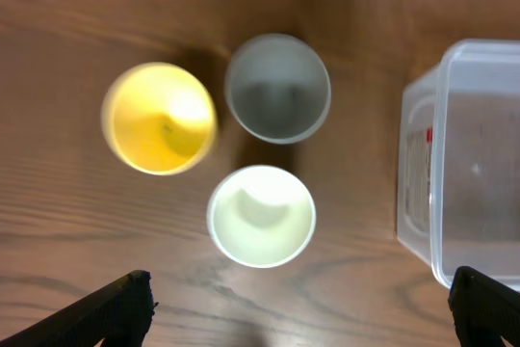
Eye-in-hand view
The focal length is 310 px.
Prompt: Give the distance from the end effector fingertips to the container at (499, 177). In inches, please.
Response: 13.0

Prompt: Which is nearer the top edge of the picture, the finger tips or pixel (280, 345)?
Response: the finger tips

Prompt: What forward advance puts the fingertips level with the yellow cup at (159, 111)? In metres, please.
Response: 0.209

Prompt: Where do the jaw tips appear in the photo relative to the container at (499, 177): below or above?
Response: below

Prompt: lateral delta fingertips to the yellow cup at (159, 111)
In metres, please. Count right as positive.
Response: -0.127

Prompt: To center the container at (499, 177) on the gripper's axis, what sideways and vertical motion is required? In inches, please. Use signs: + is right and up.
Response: 8.6, -3.1

